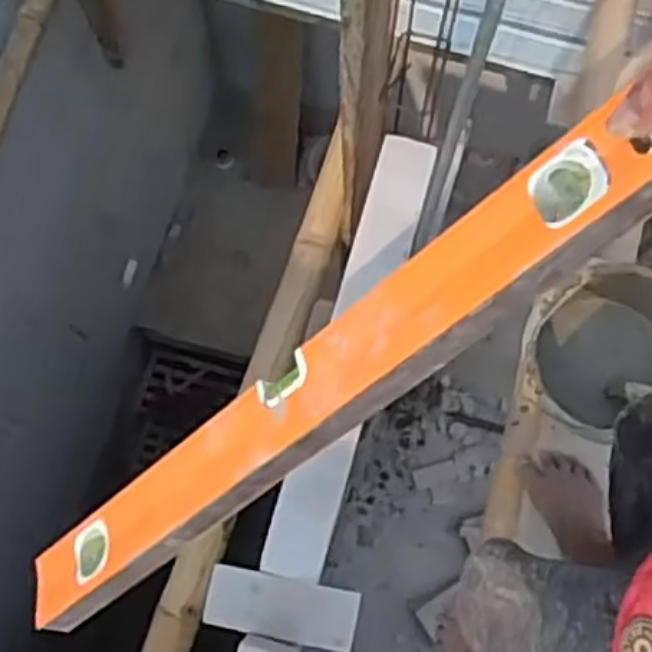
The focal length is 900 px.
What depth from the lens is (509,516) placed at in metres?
1.29

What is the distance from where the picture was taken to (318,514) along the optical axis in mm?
1220

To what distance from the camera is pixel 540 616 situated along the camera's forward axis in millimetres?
705

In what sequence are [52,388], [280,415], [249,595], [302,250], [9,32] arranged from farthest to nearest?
[52,388] > [9,32] > [302,250] > [249,595] > [280,415]

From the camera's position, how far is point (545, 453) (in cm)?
130.7

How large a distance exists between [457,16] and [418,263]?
1.21 metres

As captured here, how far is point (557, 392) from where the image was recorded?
4.054ft

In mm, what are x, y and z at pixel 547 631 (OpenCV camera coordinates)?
(169, 232, 683)

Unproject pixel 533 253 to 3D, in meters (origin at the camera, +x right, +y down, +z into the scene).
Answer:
(0.108, -0.038, 0.467)

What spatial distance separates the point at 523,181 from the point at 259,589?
859 millimetres

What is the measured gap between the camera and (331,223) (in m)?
1.51

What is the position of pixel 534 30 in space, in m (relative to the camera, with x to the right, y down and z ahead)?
(0.379, -0.535, 1.629)

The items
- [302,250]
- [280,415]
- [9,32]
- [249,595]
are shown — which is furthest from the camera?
[9,32]

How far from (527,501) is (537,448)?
78 mm

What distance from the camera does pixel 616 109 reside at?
441 mm

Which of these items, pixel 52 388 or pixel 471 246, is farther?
pixel 52 388

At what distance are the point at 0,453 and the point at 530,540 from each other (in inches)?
70.89

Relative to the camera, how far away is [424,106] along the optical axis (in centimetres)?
223.2

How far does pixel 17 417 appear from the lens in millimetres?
2679

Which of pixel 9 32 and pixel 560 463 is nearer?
pixel 560 463

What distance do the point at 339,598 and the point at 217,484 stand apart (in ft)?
2.26

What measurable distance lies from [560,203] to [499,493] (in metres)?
0.88

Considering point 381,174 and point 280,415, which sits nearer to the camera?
point 280,415
